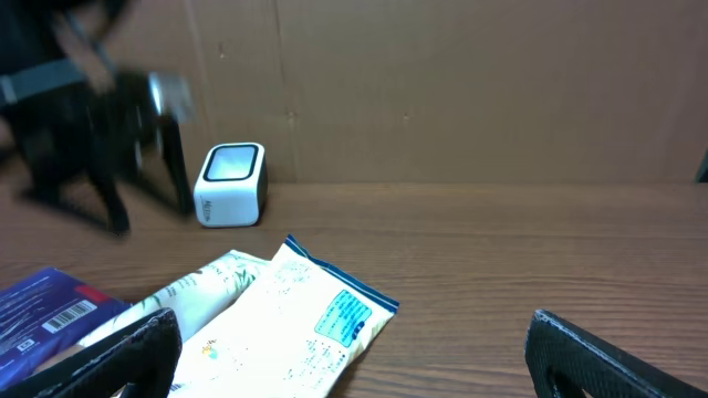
The distance between the lens and point (212, 74) is 23.0 inches.
Weighing point (38, 260) against point (547, 84) for camera distance, the nearer is point (38, 260).
Along the camera's viewing axis, point (93, 293) is 12.1 inches out.
The estimated distance from point (311, 119) to point (212, 74) is 6.9 inches.
